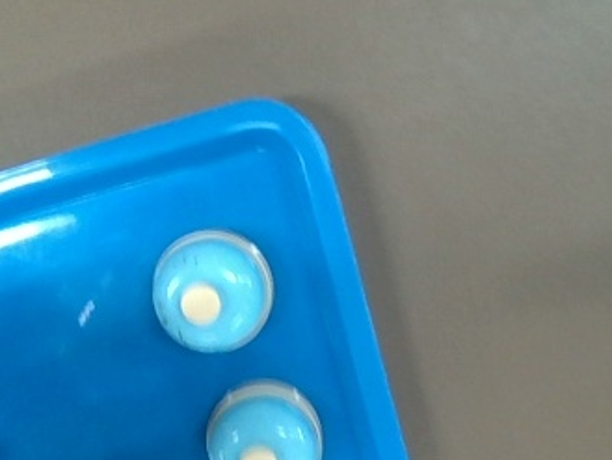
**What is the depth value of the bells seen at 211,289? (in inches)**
~13.8 inches

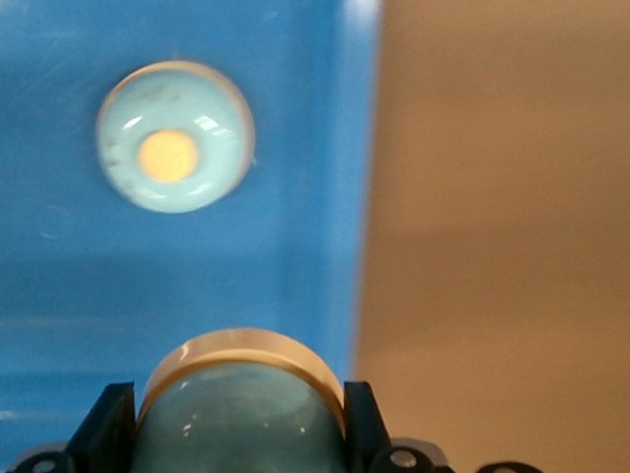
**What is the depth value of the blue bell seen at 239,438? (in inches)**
~5.1 inches

